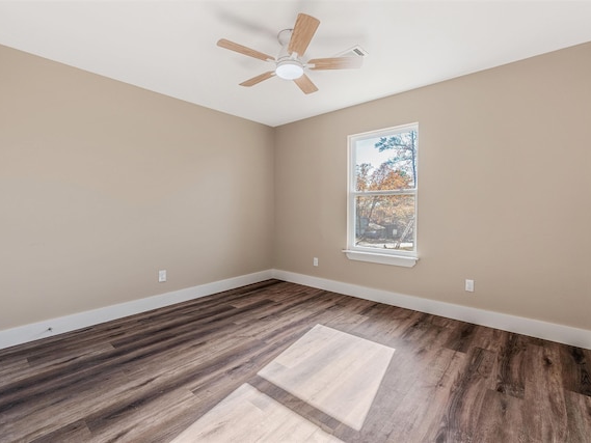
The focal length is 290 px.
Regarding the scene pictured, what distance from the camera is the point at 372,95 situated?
3445 millimetres

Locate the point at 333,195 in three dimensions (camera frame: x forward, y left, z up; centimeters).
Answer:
(405, -54, 36)

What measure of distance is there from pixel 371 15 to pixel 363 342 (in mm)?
2558

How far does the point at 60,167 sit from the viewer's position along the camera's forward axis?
105 inches

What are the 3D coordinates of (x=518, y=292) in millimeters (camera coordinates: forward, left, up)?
(2678, -2061, -652)

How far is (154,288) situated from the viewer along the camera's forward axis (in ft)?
11.0

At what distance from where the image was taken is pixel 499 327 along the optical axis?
277 centimetres

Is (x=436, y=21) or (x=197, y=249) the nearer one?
(x=436, y=21)

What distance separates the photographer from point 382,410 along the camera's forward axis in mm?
1705

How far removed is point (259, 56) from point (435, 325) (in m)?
2.90

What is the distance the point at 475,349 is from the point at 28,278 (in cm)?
388

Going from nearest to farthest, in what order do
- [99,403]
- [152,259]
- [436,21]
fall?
[99,403] < [436,21] < [152,259]

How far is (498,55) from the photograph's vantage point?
2.55m

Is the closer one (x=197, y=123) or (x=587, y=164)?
(x=587, y=164)

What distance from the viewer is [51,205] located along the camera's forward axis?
2622mm

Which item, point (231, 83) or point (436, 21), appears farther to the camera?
point (231, 83)

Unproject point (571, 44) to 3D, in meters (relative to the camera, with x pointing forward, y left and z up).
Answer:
(2.37, -2.26, 1.45)

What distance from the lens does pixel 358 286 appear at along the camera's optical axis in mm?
3796

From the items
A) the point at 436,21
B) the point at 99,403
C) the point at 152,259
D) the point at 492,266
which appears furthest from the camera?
the point at 152,259

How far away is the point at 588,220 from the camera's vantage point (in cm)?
238

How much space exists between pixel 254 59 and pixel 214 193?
189cm

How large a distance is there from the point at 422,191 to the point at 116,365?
3.30 meters

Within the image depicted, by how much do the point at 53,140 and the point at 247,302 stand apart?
2.57 meters
